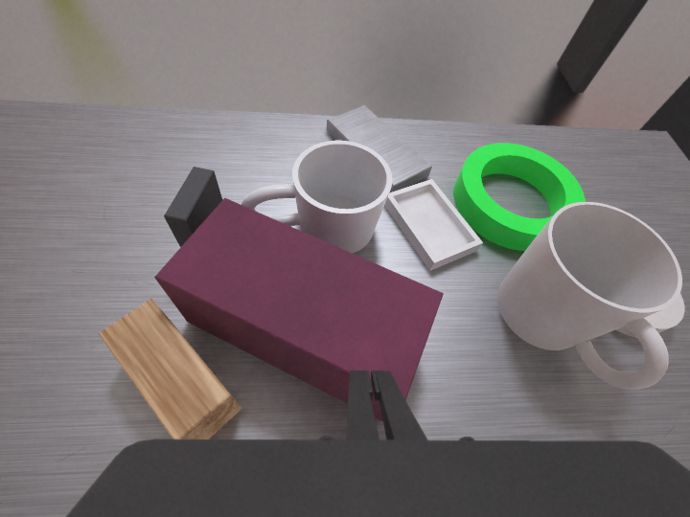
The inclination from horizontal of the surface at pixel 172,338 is 0°.
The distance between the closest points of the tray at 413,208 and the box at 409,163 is 0.2 inches.
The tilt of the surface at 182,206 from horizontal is 0°.
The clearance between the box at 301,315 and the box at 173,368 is 0.3 inches.
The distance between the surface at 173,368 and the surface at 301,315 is 3.0 inches.
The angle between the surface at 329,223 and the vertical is 4°.
